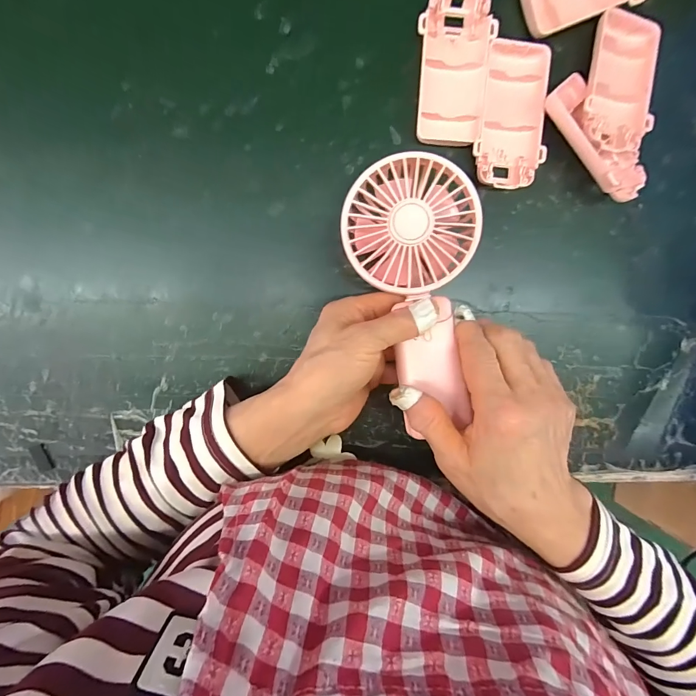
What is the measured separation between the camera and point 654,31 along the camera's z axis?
0.880ft

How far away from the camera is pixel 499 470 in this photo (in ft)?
0.668

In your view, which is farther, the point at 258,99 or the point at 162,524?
the point at 258,99

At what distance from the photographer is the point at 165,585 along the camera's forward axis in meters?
0.152

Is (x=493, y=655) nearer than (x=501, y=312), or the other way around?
(x=493, y=655)

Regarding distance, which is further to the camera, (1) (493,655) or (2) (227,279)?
(2) (227,279)

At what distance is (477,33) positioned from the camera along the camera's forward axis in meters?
0.263

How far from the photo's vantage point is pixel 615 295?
0.305 m

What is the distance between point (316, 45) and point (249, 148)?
85 mm

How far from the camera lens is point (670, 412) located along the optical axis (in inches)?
12.19

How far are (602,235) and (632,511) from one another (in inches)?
41.70

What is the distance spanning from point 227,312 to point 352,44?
21.2cm

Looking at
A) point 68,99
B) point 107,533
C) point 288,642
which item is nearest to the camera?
point 288,642

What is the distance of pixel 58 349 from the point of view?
27.7cm

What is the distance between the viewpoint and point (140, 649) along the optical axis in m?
0.133

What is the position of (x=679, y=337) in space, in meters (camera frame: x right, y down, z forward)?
(0.274, -0.009, 0.309)

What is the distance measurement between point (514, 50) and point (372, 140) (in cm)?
11.5

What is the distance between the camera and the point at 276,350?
11.36 inches

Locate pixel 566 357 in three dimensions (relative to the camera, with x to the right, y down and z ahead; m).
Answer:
(0.180, 0.008, 0.306)

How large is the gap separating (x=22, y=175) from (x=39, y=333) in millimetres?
111

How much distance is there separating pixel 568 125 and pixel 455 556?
0.292 m

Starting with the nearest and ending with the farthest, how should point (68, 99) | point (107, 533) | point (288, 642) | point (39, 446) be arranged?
point (288, 642)
point (107, 533)
point (68, 99)
point (39, 446)

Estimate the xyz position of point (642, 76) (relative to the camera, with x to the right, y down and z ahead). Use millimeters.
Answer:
(211, -194, 270)
